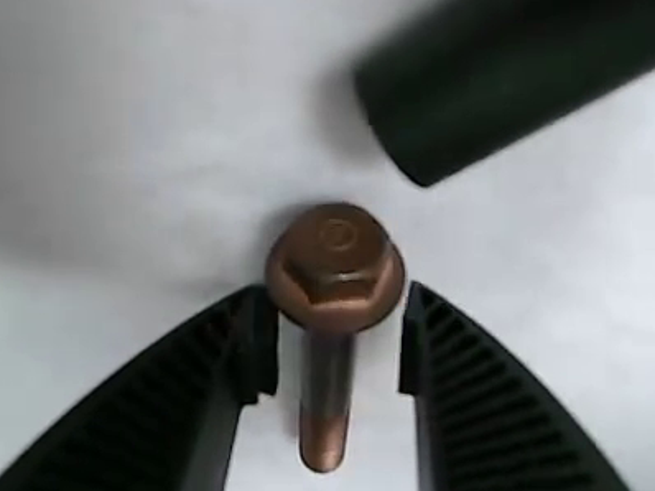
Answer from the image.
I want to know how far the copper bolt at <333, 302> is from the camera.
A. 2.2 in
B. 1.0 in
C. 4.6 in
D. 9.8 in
C. 4.6 in
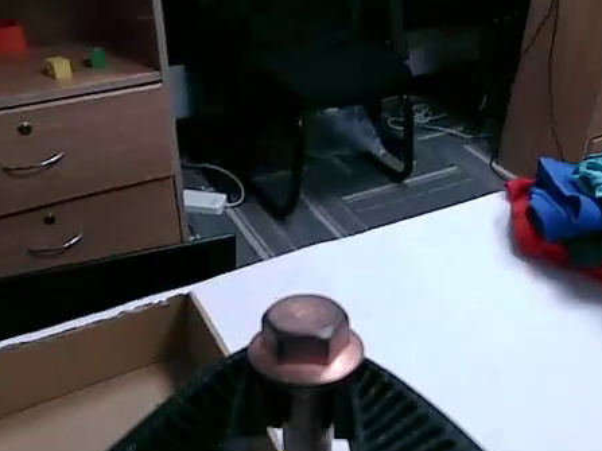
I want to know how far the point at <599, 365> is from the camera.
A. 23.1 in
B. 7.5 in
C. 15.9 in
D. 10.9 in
C. 15.9 in
